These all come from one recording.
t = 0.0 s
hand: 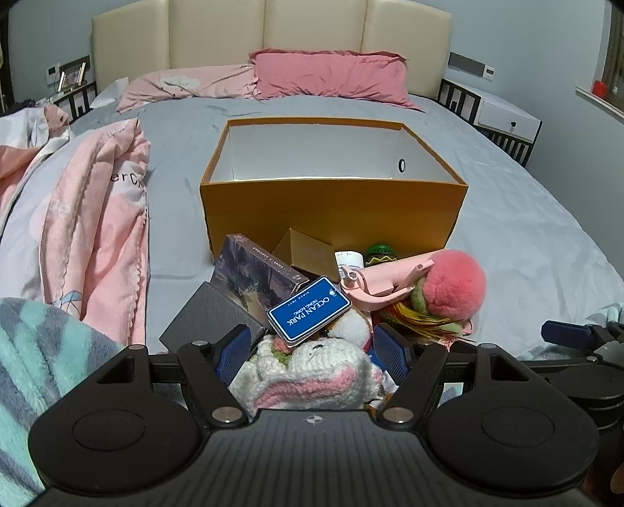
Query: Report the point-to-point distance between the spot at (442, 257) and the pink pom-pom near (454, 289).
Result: ~3.9 cm.
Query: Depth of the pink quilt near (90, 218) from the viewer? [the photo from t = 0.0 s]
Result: ~26.2 cm.
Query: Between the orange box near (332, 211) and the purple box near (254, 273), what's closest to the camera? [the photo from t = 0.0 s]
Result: The purple box.
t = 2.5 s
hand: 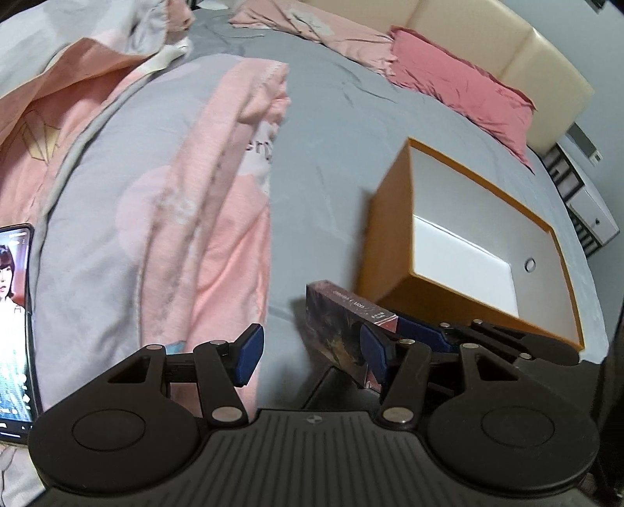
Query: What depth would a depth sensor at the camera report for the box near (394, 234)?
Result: ~26.7 cm.
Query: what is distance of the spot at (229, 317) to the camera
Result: ~23.1 cm.
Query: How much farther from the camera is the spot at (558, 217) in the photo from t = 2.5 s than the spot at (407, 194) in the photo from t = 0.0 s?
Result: 42.4 cm.
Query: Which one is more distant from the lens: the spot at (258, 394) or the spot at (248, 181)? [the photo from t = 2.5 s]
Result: The spot at (248, 181).
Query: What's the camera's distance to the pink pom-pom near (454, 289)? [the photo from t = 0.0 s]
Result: ~26.4 cm.
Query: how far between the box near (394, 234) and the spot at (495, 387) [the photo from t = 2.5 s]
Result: ~21.6 cm.
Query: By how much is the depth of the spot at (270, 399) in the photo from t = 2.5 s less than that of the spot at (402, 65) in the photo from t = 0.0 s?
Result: 84.5 cm.
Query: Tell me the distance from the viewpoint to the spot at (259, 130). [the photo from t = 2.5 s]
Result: ~30.2 cm.
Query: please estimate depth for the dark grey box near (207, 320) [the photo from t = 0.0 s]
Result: ~22.9 cm.
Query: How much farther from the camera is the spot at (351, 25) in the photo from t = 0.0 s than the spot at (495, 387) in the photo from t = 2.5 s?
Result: 93.9 cm.
